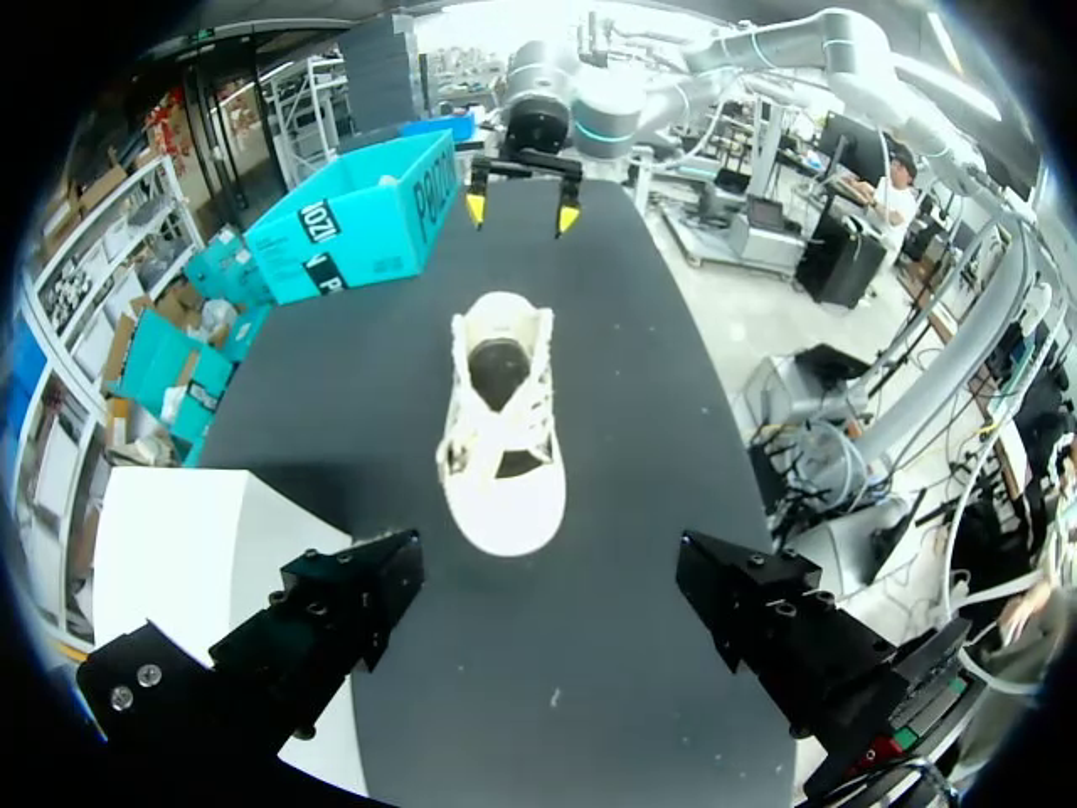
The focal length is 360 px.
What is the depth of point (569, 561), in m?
0.268
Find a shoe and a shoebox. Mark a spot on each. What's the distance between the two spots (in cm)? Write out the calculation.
Shoe: at (498, 453), depth ≈ 24.7 cm
Shoebox: at (360, 226), depth ≈ 39.0 cm
Offset in the image plane ≈ 36.2 cm
Depth offset = 39.0 − 24.7 = 14.3 cm
Straight-line distance = √(offset in the image plane² + depth offset²) = √(36.2² + 14.3²) = 38.9 cm
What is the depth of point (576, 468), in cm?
31.5
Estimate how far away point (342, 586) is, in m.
0.060
